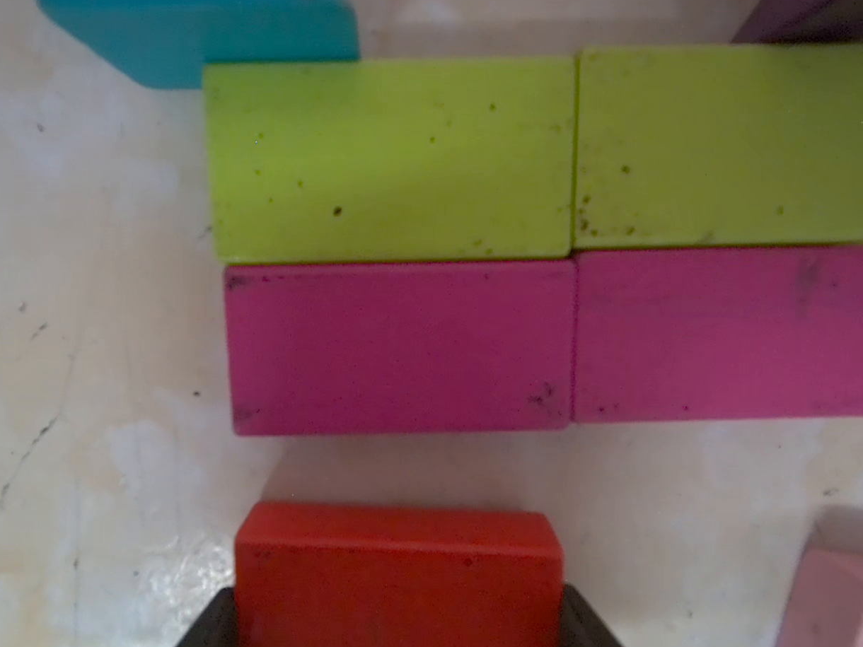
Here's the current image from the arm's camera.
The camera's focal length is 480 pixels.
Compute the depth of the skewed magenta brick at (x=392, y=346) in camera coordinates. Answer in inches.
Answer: 3.3
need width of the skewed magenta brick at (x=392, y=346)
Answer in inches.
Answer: 1.1
